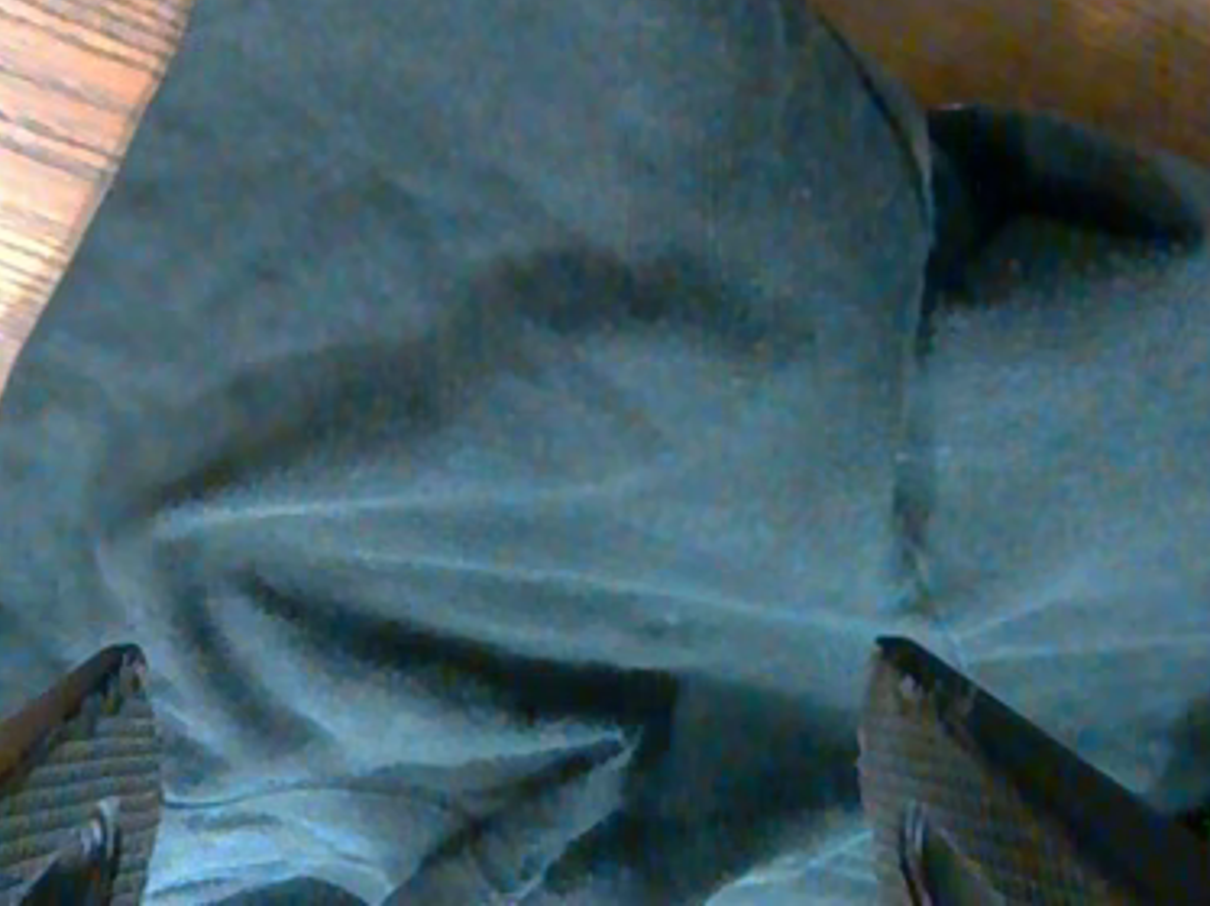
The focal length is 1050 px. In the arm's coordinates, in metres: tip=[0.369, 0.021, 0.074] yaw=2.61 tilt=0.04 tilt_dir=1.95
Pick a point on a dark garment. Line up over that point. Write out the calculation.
Dark garment: pixel (596, 373)
Going straight down, the gripper lands at: (500, 355)
Gap right in the picture ~ 0.014 m
Gap up in the picture ~ -0.001 m
Picture right, in the arm's axes = (cos(yaw), sin(yaw)) = (cos(2.61), sin(2.61)) = (-0.862, 0.507)
Picture up, in the arm's axes = (-sin(yaw), cos(yaw)) = (-0.507, -0.862)
Move = gap right * picture right + gap up * picture up = 0.014 * (-0.862, 0.507) + (-0.001) * (-0.507, -0.862) = (-0.012, 0.008) m
New position = tip + move = (0.369, 0.021) + (-0.012, 0.008) = (0.357, 0.029) m
Distance to move = sqrt((-0.012)**2 + 0.008**2) = 0.014 m
Lined up to begin with (within 0.02 m)? 0.014 < 0.02, so yes
